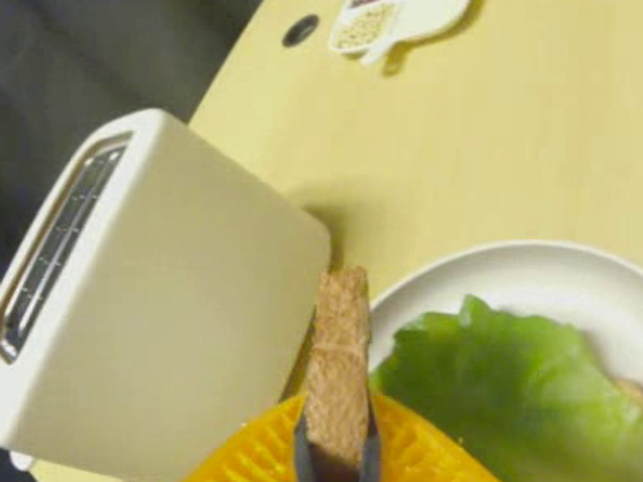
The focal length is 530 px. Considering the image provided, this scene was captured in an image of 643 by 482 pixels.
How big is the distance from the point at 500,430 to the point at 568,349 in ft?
0.161

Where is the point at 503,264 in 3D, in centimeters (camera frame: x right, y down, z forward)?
(8.8, 1.4, 24.8)

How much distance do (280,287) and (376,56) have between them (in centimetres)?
23.9

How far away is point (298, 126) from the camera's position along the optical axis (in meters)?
0.465

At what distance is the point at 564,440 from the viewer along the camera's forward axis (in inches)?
7.32

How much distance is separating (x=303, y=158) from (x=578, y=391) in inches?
12.25

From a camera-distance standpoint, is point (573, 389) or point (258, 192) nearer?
point (573, 389)

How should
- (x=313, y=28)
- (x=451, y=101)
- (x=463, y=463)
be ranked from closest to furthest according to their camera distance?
(x=463, y=463) < (x=451, y=101) < (x=313, y=28)

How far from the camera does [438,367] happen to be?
0.239 metres

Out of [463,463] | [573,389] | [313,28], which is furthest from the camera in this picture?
[313,28]

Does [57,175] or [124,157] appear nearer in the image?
[124,157]

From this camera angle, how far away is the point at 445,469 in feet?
0.343

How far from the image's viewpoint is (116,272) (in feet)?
0.755

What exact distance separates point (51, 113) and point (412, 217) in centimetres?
62.2

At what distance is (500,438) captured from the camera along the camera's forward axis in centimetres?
20.4

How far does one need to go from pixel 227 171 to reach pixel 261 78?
341 mm

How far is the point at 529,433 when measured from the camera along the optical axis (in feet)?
0.646

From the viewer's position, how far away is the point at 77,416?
0.721 ft

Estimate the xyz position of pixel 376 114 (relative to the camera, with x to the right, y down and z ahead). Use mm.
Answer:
(42, -111, 397)

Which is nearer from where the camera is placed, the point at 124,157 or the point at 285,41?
the point at 124,157

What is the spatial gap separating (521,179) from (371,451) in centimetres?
22.3

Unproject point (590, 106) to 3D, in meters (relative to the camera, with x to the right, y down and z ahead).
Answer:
(0.156, -0.087, 0.273)

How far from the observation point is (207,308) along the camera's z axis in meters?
0.268
